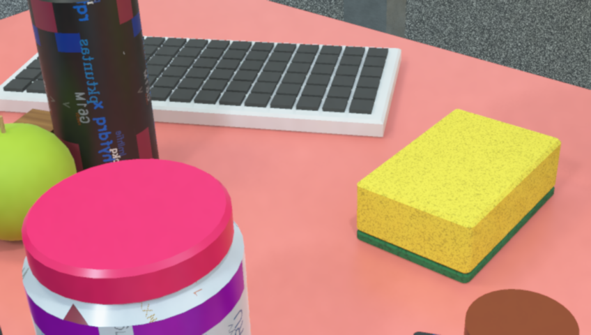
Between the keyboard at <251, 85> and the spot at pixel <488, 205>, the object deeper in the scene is the keyboard at <251, 85>.
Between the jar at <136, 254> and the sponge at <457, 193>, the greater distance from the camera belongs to the sponge.
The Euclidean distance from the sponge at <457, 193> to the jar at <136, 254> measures 22.7 cm.
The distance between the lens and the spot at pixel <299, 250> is 49.1 cm.
